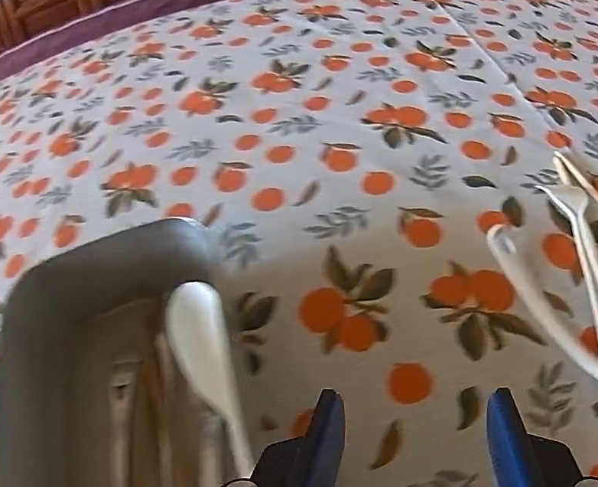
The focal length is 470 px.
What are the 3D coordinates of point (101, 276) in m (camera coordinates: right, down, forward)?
(-0.109, 0.015, 0.241)

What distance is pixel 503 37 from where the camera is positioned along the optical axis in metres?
0.425

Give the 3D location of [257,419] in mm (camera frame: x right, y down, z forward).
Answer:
(-22, 80, 208)

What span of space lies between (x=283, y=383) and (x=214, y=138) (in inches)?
8.30

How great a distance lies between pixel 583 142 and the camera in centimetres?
30.3

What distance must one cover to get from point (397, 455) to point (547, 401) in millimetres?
76

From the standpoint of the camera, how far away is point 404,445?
0.189m

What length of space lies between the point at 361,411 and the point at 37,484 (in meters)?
0.164

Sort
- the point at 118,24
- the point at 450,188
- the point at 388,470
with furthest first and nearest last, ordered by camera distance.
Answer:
1. the point at 118,24
2. the point at 450,188
3. the point at 388,470

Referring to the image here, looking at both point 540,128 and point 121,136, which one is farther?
point 121,136

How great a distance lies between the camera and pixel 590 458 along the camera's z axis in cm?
16.4

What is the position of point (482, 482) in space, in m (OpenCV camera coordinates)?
(0.074, 0.102, 0.170)

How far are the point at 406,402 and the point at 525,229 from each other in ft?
0.426

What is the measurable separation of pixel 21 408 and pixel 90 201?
182 millimetres

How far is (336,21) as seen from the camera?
480mm

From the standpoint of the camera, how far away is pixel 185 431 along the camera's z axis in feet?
0.685

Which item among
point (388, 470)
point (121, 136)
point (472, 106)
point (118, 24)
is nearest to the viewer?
point (388, 470)

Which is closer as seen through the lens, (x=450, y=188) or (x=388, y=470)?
(x=388, y=470)

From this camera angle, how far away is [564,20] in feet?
1.501

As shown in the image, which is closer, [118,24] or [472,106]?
[472,106]

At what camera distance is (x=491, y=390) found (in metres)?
0.197

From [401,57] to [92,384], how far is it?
0.363m

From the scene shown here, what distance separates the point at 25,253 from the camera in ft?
1.037
